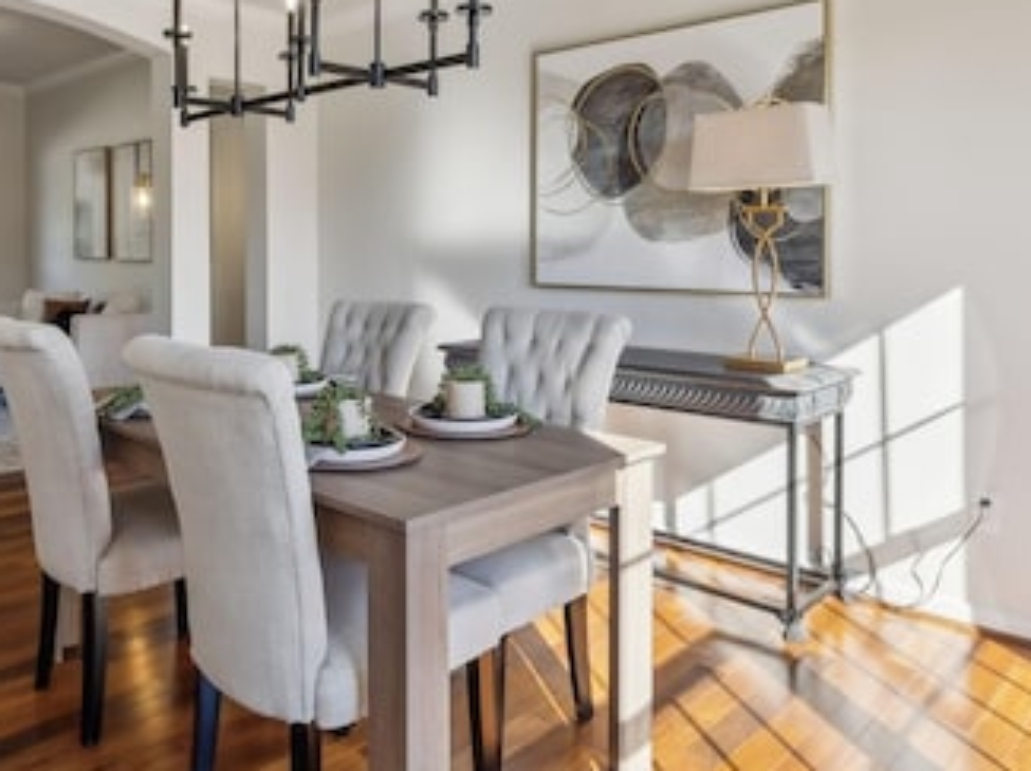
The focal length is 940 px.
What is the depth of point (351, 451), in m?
1.965
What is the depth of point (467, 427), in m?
2.271
